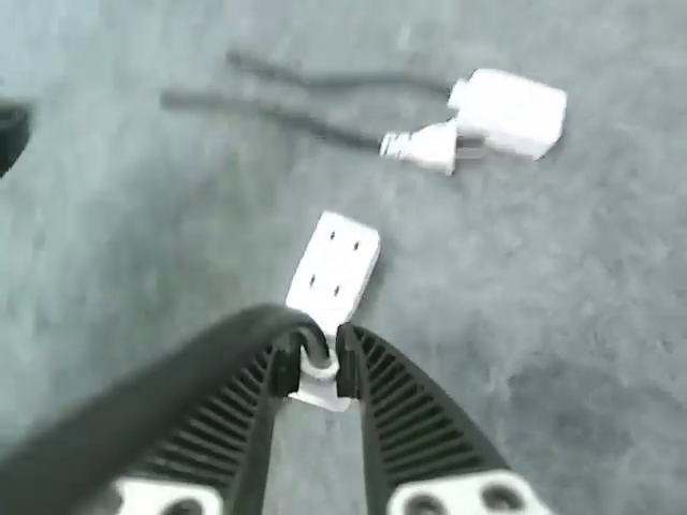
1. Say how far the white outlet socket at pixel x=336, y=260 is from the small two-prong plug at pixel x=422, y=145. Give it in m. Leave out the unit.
0.081
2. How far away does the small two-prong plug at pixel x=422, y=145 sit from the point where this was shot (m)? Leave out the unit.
0.252
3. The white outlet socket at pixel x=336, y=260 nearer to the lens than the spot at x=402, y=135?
Yes.
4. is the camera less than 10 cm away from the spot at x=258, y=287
No.
